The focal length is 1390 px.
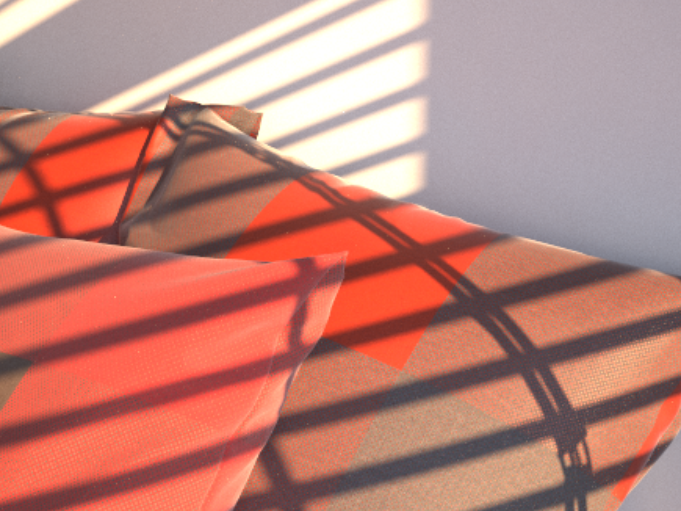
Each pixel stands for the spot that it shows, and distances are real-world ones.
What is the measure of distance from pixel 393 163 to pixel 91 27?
63 cm

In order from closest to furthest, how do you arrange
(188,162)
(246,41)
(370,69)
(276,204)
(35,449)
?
(35,449)
(276,204)
(188,162)
(370,69)
(246,41)

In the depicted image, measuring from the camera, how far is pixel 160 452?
1261 millimetres

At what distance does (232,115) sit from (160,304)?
1.84 ft

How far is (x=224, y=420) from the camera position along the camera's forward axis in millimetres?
1282

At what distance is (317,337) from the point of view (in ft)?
4.43

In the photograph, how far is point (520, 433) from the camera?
4.57 feet

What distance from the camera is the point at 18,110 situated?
6.59 ft

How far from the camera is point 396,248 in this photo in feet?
4.99

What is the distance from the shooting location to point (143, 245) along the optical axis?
164 cm

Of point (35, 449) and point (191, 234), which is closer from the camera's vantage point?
point (35, 449)

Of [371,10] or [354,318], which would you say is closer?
[354,318]

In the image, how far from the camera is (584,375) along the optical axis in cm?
141

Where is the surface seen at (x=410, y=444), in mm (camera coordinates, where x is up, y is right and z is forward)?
(-186, 68, 1387)

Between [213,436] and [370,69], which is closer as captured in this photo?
[213,436]

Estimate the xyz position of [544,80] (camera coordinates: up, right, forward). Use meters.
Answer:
(0.21, 0.24, 1.67)

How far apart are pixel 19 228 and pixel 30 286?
369 millimetres

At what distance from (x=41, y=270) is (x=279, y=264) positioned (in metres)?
0.31

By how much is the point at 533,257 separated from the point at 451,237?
9 cm

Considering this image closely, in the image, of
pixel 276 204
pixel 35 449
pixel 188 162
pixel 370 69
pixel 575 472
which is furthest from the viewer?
pixel 370 69

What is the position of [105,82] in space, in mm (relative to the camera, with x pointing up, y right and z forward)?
(276, -374, 2183)

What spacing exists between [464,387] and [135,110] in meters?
0.93

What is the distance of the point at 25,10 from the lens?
90.1 inches
